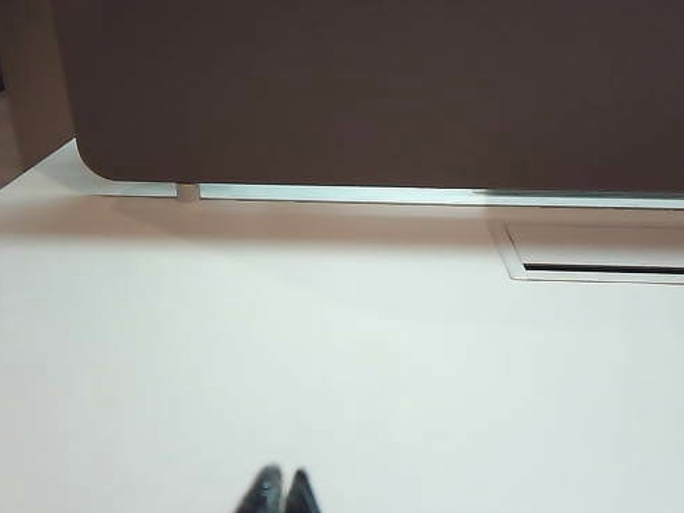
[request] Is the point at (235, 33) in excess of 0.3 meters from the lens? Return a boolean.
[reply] True
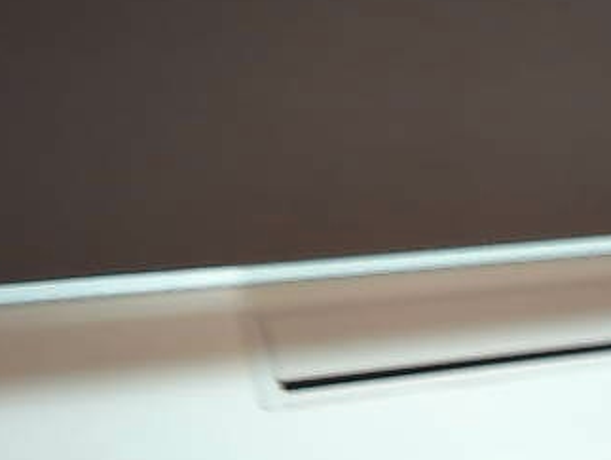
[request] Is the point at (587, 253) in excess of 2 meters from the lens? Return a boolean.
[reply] False
